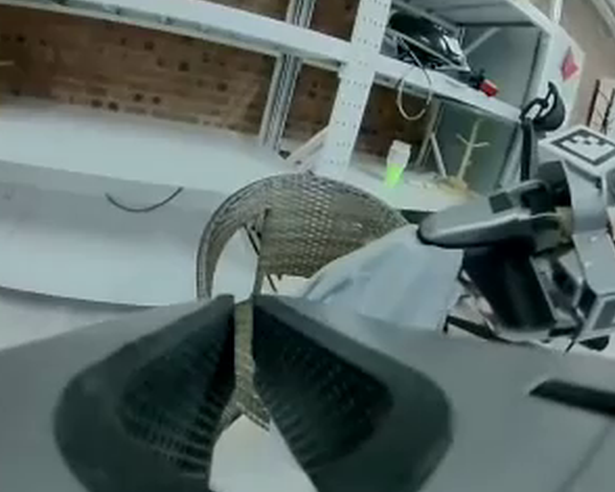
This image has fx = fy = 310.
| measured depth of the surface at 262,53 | 122.4 centimeters. |
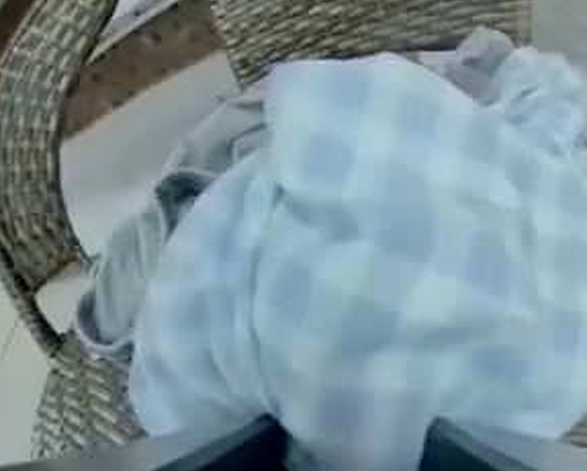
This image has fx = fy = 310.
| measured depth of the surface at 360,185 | 8.6 centimeters. |
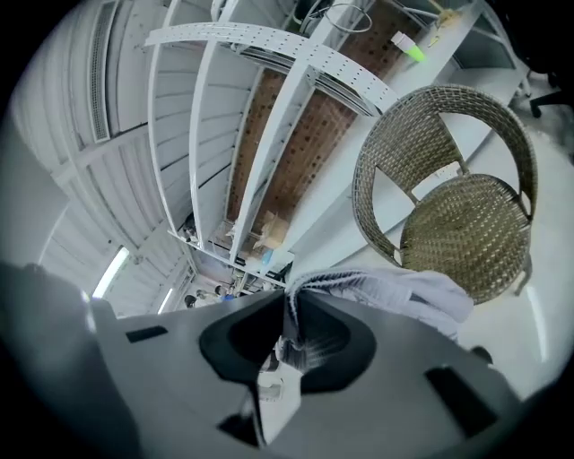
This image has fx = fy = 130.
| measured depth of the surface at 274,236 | 121.7 centimeters. |
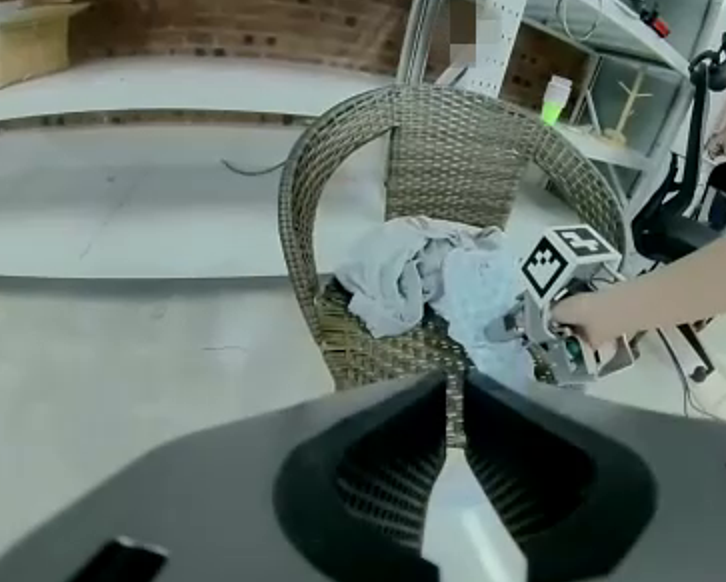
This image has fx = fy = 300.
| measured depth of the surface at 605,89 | 96.8 centimeters. |
